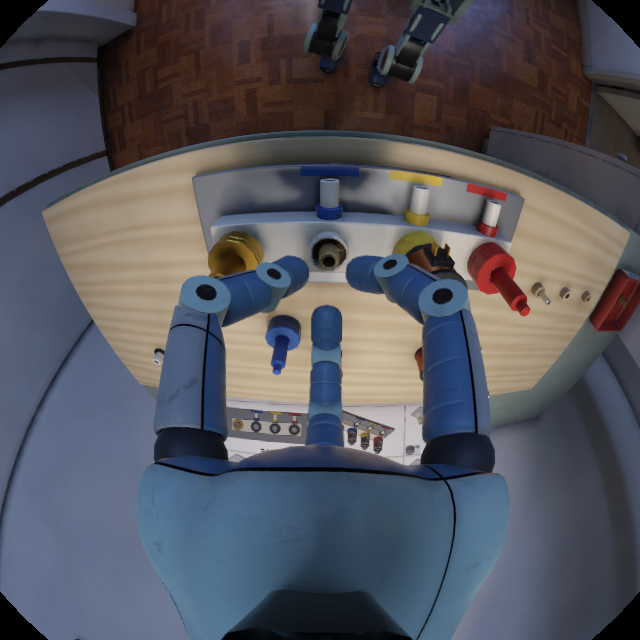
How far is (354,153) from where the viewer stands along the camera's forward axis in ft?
0.49

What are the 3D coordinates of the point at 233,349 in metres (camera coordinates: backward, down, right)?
(-0.299, 0.036, -0.107)

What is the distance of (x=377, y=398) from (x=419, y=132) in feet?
3.37

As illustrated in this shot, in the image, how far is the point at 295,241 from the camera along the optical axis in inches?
6.53

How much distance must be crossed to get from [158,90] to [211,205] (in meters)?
1.19

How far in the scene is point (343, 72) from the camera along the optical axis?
63.0cm

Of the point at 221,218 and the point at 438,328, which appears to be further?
the point at 221,218

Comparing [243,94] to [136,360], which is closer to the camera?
[136,360]

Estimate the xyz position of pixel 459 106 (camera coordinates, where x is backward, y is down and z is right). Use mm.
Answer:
(-664, -881, 576)

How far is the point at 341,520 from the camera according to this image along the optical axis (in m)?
0.02

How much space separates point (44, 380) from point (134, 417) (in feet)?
1.73

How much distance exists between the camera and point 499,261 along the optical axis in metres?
0.14

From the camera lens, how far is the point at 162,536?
26 mm

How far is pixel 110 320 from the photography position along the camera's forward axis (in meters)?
0.27

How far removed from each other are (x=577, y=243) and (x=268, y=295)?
0.33 m

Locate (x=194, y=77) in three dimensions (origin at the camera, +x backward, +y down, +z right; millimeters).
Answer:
(-603, -1000, -518)

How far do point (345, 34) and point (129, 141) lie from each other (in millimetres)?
1087

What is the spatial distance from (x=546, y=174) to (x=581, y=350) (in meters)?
0.56

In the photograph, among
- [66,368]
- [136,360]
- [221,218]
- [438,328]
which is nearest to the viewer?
[438,328]

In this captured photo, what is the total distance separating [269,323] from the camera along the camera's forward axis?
0.26 m

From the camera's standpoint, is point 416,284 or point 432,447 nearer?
point 432,447

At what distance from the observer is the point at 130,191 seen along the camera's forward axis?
0.530ft

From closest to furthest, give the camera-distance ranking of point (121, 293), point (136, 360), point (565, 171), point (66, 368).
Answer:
point (121, 293) → point (136, 360) → point (565, 171) → point (66, 368)
